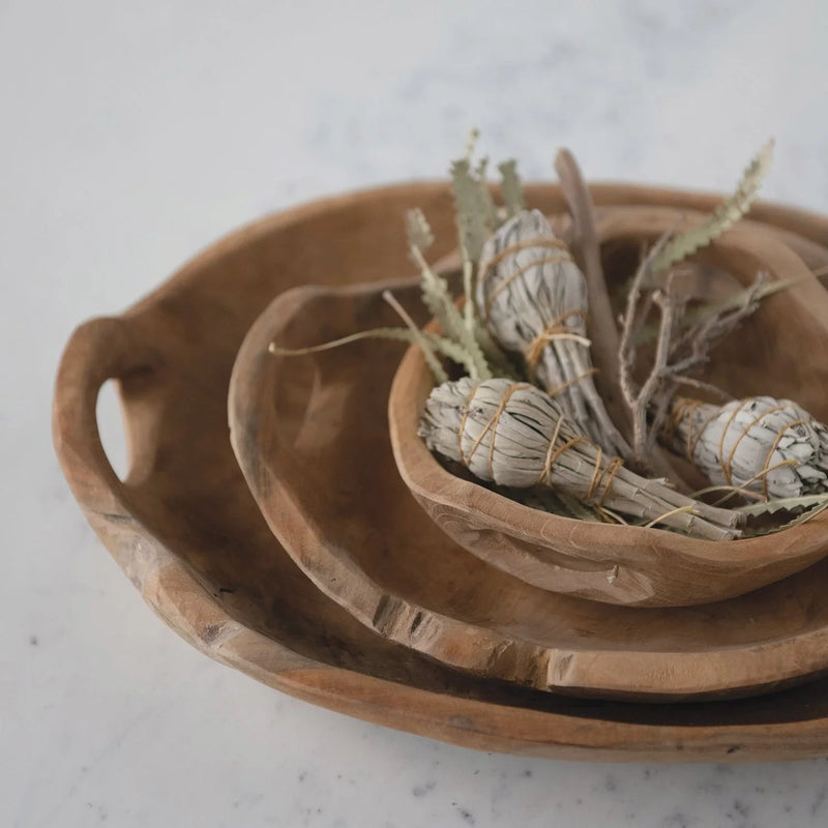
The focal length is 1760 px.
Work out how far the handle cutout hole is from the camera's viewpoint. 70.7 cm
how long is the thing, the sage smudge stick at pixel x=551, y=454 11.1 cm
Give your best guess for how wide the serrated leaf at pixel x=450, y=318 is. 0.8 cm
